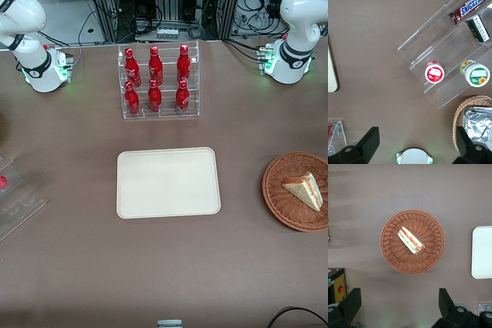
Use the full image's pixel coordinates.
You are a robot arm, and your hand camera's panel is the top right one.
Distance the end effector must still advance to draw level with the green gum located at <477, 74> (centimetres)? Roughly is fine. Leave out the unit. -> 16
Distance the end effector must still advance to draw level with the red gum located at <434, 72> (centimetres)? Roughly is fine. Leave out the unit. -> 22
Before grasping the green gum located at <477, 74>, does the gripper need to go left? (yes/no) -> No
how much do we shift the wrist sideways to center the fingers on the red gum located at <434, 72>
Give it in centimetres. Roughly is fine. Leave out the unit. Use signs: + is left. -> -3
